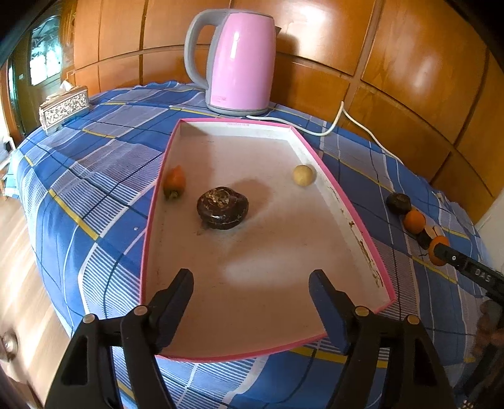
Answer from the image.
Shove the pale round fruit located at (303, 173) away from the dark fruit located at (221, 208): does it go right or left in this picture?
right
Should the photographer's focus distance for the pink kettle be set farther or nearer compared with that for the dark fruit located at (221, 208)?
farther
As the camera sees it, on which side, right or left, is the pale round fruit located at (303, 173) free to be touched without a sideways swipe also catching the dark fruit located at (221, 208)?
right
